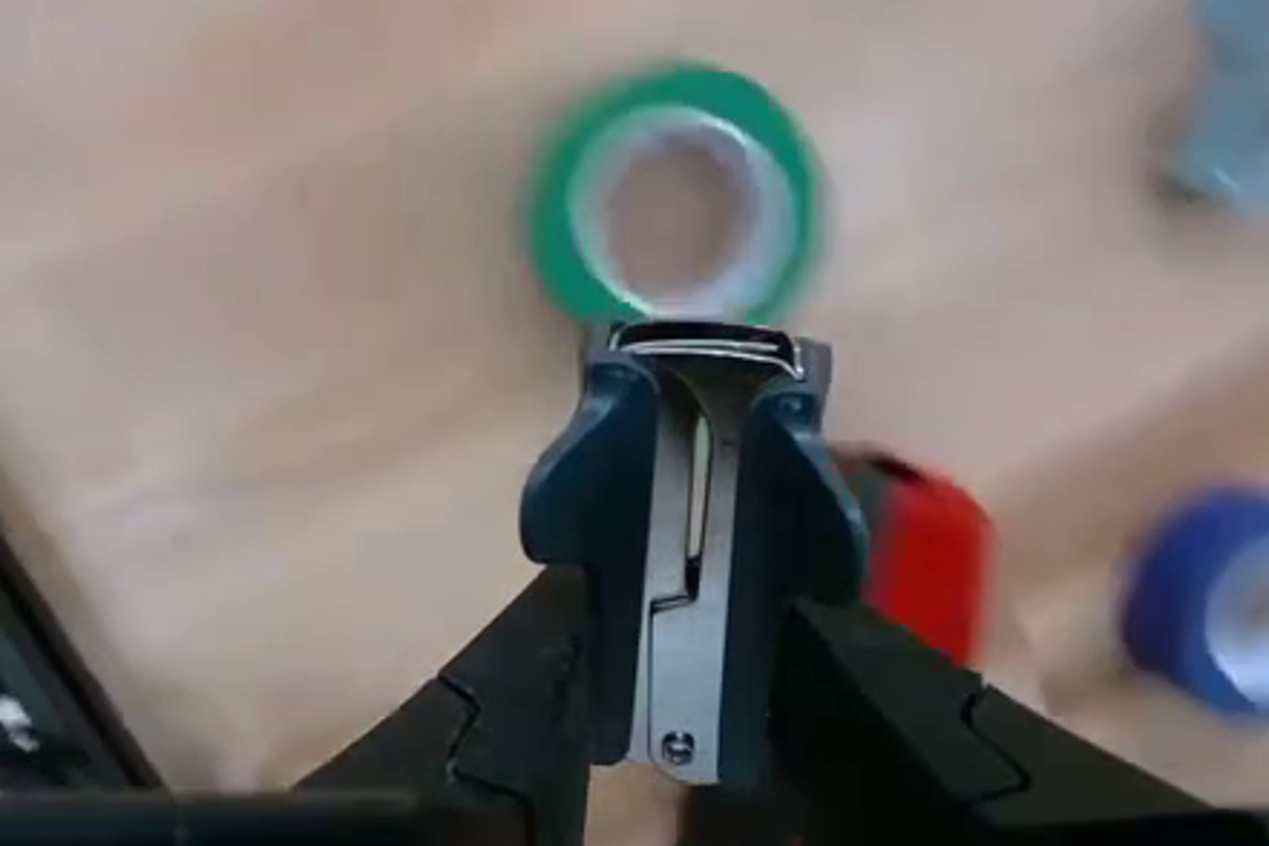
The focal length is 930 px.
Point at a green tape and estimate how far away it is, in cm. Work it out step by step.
Location: (703, 102)
Edges: (534, 191), (816, 195)
Size in pixels = √((816 - 534)² + (195 - 191)²) = 282 px
Actual size ≈ 5.9 cm
Depth = focal length · actual size / size in pixels = 930 · 5.9 / 282 = 19.5 cm
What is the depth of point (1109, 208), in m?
0.232
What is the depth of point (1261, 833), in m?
0.037
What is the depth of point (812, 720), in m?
0.085
